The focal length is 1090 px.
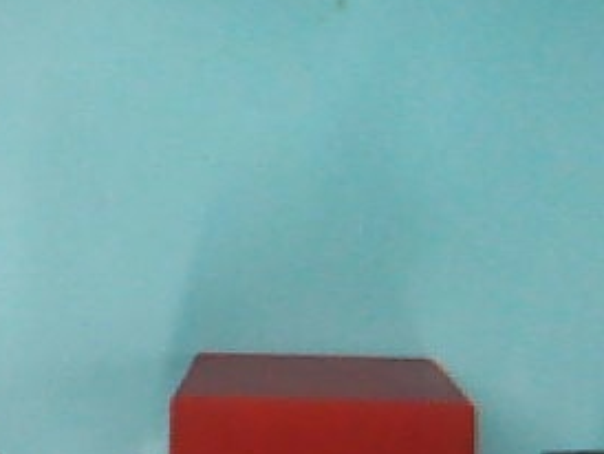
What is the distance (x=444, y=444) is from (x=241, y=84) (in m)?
0.064

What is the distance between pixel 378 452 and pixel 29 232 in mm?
65

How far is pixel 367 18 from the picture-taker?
0.165 meters

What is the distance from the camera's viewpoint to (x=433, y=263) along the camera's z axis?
16.6 cm

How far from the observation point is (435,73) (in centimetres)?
16.5

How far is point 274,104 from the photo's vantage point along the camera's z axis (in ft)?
0.538

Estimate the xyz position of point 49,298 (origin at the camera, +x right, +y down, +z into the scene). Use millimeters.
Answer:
(-38, 11, 162)

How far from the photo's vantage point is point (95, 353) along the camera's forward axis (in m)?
0.163

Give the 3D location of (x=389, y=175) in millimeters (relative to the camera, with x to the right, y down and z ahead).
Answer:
(13, -8, 165)

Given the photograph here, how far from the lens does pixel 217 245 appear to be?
0.537 ft

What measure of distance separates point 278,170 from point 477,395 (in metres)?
0.046

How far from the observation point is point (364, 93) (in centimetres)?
16.5

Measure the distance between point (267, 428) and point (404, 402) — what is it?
1.7 centimetres

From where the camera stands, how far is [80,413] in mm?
163

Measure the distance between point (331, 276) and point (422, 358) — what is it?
18mm

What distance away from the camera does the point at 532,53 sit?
0.166m

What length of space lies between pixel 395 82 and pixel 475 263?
3.0cm

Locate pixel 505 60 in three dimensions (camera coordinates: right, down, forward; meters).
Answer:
(0.031, -0.025, 0.166)
